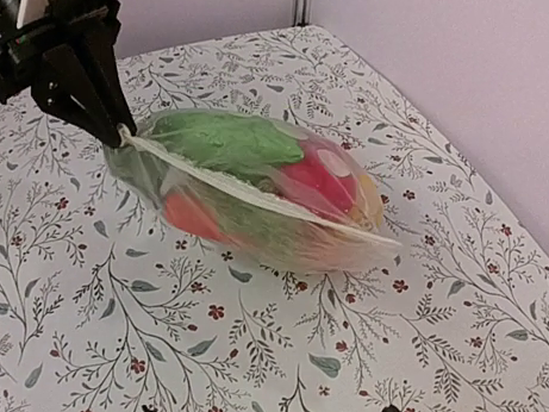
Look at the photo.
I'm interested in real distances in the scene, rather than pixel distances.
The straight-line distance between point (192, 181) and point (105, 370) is 9 inches.
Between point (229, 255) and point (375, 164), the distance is 10 inches.
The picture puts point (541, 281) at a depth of 17 inches.
